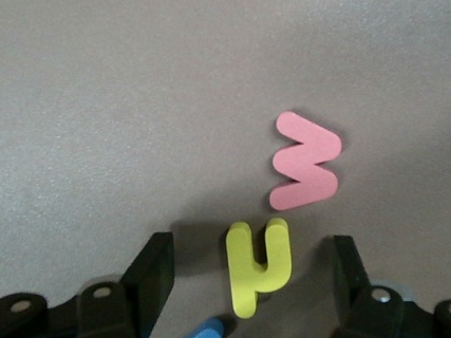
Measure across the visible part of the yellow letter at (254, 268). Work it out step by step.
Real span ~ 2.4 cm
Edge pixels: (228, 271), (292, 264)
Apparent span = sqrt((292 - 228)**2 + (271 - 264)**2) = 64 px
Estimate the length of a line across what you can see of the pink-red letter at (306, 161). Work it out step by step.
Real span ~ 3.1 cm
Edge pixels: (302, 205), (310, 121)
Apparent span = sqrt((310 - 302)**2 + (205 - 121)**2) = 84 px
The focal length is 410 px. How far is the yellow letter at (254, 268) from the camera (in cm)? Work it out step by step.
Distance = focal length * real span / apparent span = 410 * 2.4 / 64 = 15.4 cm
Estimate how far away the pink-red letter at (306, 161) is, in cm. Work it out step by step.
Distance = focal length * real span / apparent span = 410 * 3.1 / 84 = 15.1 cm
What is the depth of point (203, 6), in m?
0.154
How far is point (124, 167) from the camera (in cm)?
15.6
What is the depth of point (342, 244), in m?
0.147
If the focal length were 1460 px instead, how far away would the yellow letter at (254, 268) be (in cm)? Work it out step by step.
Distance = focal length * real span / apparent span = 1460 * 2.4 / 64 = 54.8 cm
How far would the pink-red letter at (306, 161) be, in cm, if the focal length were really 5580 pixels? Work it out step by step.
Distance = focal length * real span / apparent span = 5580 * 3.1 / 84 = 205.9 cm
